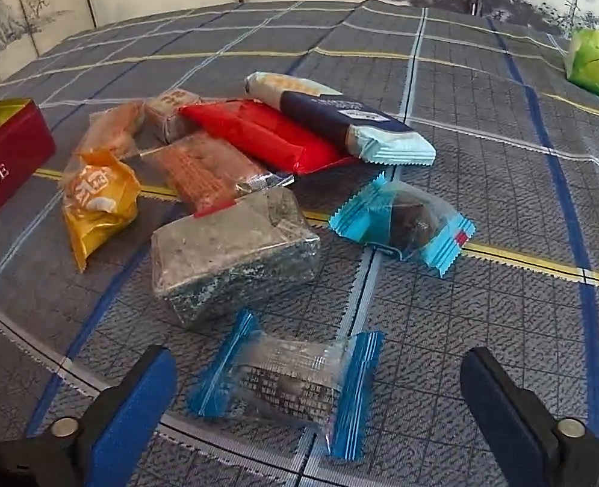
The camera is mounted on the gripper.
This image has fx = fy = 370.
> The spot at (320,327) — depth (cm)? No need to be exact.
Approx. 14cm.
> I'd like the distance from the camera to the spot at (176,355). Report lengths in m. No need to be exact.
Approx. 0.13m.
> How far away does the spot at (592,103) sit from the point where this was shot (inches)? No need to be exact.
Approx. 10in.
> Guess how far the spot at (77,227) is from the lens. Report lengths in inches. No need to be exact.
Approx. 6in.
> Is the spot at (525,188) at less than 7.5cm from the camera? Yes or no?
No.
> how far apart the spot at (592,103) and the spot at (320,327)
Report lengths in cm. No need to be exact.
Approx. 34cm.
